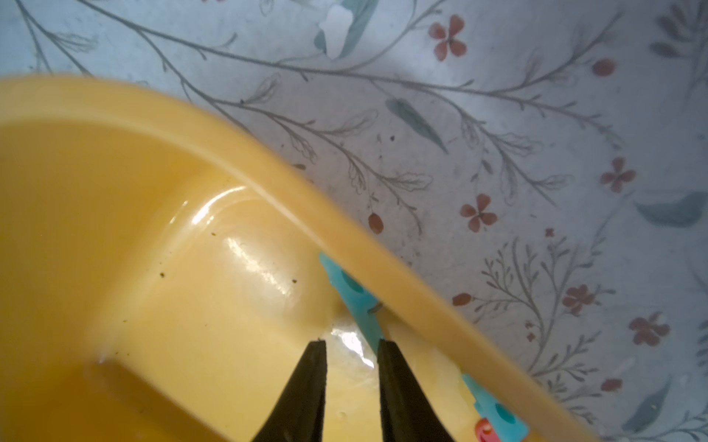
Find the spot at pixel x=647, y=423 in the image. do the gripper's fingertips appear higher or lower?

higher

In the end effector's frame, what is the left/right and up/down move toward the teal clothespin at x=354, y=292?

right 1 mm and up 22 mm

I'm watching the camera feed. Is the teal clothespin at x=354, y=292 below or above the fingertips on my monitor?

above

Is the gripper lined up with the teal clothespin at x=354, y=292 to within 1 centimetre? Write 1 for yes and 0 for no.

0

